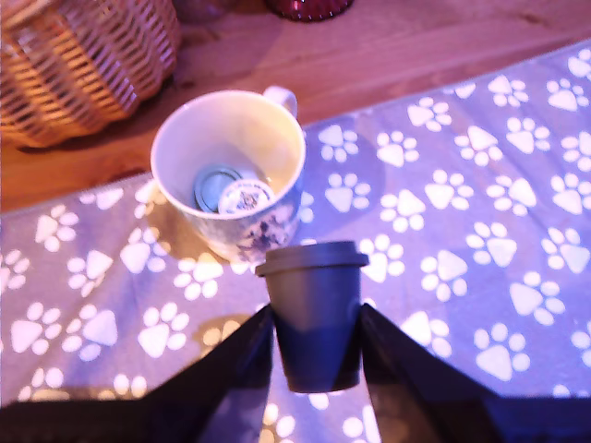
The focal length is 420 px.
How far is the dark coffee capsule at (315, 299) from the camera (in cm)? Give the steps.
Physical size ~ 4.0 cm
Edges: (309, 245), (325, 391)
Size in the image = sqrt((325 - 309)**2 + (391 - 245)**2) = 147 px
Distance from the camera = focal length * physical size / size in the image = 420 * 4.0 / 147 = 11.4 cm
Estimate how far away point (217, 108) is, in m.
0.25
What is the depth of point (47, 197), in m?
0.31
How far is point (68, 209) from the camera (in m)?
0.30
